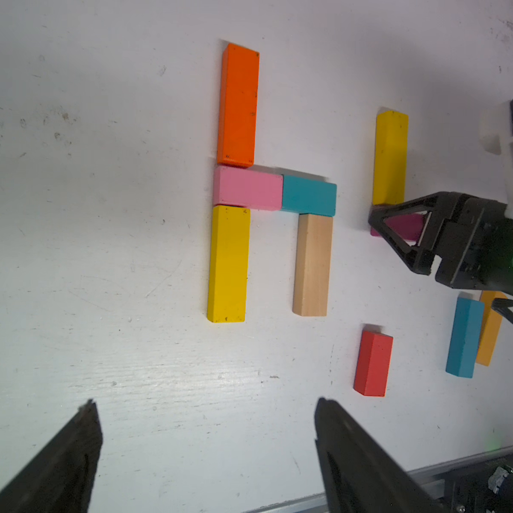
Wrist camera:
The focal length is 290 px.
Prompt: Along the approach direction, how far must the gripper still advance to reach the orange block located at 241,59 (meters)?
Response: Approx. 0.211 meters.

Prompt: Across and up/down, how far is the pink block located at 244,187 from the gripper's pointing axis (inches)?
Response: Right 1.0 inches, up 1.0 inches.

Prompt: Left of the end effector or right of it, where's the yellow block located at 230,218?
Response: Right.

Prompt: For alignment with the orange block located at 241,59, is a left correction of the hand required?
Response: No.

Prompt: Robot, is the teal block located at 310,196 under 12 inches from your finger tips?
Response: Yes.

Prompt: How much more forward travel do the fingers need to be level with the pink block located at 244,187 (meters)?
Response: Approx. 0.170 meters.

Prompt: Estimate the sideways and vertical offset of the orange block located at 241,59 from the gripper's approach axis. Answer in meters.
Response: Right 0.023 meters, up 0.114 meters.

